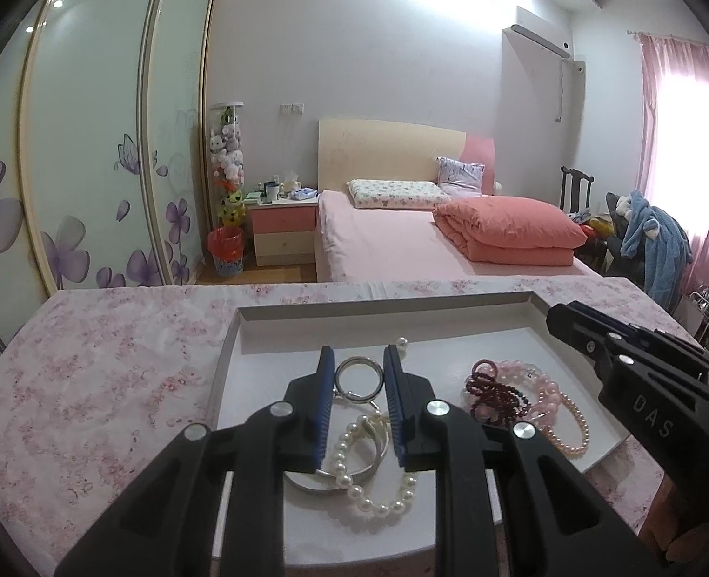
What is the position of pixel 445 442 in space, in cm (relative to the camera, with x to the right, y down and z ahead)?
(2.3, 4.0, 6.4)

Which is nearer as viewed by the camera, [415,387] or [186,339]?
[415,387]

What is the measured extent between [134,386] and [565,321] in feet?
1.061

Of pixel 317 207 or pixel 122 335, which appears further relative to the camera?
pixel 317 207

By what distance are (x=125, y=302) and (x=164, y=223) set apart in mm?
1307

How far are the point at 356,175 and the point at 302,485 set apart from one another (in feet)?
6.886

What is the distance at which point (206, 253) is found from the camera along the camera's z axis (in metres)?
1.946

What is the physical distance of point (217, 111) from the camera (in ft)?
5.139

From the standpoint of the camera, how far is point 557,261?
115.9 cm

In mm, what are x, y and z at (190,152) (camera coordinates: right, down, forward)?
(-1118, -918, 1554)

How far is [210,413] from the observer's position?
0.495ft

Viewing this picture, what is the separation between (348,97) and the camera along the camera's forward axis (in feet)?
5.795

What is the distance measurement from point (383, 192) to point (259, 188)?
93.7cm

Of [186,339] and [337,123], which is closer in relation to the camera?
[186,339]

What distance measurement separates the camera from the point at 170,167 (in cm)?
130.8

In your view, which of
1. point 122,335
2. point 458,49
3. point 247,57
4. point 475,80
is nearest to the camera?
point 122,335

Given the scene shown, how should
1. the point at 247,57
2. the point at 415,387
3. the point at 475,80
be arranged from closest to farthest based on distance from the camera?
the point at 415,387 → the point at 247,57 → the point at 475,80

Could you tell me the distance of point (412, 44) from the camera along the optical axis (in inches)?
62.21

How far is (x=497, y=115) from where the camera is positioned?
6.366 feet

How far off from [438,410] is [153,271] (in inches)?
62.06

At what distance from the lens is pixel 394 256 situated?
116.6 cm

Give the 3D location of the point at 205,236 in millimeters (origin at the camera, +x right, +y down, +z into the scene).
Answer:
(-1136, -389, 1943)

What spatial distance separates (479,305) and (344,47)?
7.220ft
